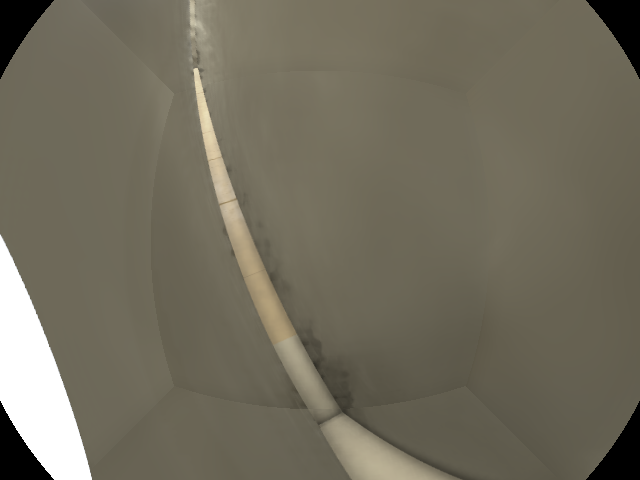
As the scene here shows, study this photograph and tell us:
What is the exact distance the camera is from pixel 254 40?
0.191 metres

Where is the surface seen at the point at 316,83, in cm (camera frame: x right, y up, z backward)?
(-0.3, 11.4, -12.9)

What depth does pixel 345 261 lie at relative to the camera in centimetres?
19.1

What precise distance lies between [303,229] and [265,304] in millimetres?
630

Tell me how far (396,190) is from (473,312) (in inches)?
2.95

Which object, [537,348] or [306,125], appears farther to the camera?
[306,125]

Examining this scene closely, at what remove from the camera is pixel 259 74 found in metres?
0.217

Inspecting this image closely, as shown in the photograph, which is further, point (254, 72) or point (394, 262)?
point (254, 72)

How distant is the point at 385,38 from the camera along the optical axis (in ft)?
0.220

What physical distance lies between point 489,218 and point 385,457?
1.407 ft

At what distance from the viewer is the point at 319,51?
0.359 feet

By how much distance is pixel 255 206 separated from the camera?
0.552m

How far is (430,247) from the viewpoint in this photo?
99 millimetres

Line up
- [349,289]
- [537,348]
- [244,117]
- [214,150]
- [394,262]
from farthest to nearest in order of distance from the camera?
1. [214,150]
2. [244,117]
3. [349,289]
4. [394,262]
5. [537,348]

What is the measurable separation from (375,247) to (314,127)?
10.4 cm

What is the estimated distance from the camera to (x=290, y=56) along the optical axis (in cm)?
14.1

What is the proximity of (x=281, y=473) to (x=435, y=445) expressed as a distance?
239mm

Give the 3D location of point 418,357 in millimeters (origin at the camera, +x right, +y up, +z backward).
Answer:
(74, -88, -133)

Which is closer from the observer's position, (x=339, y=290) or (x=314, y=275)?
(x=339, y=290)

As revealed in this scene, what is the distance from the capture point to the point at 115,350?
0.48 inches

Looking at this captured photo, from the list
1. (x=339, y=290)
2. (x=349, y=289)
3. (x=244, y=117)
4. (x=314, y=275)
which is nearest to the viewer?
(x=349, y=289)

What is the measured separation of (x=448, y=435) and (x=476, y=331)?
0.462 feet

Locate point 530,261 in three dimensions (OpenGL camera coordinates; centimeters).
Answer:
(7.7, -0.8, -5.2)
